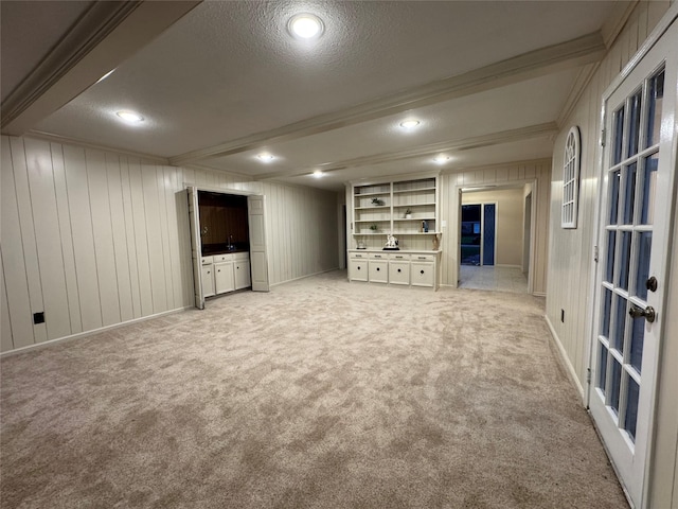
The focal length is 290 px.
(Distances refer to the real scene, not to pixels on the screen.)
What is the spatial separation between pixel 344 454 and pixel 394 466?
0.86 feet

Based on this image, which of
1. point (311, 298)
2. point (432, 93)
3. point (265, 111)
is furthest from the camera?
point (311, 298)

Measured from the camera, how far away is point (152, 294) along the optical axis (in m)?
4.10

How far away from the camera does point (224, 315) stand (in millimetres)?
4109

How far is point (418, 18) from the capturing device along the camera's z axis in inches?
59.8

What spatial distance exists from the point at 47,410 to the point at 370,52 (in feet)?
10.6

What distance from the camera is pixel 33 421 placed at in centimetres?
188

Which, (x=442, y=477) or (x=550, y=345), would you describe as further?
(x=550, y=345)

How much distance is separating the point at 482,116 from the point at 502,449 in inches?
110

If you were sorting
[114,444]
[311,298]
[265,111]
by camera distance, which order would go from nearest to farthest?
[114,444]
[265,111]
[311,298]

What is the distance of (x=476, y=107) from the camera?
2.63 meters

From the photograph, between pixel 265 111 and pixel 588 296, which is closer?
pixel 588 296

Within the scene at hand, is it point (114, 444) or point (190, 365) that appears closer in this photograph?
point (114, 444)

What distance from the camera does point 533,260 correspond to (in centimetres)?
479

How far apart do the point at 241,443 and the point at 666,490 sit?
6.02ft

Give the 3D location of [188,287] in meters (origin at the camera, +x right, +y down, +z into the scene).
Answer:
(-2.41, 0.53, 4.56)

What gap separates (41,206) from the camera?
10.2 feet

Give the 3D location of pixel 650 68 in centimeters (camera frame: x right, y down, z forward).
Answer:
(130, -78, 120)

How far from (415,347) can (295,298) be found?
2.64 m

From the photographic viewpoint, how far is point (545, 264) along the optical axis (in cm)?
471

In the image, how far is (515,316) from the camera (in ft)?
12.1

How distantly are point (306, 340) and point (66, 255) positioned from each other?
2942 millimetres

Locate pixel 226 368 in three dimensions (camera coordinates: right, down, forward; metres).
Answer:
(-0.99, 1.00, 2.51)
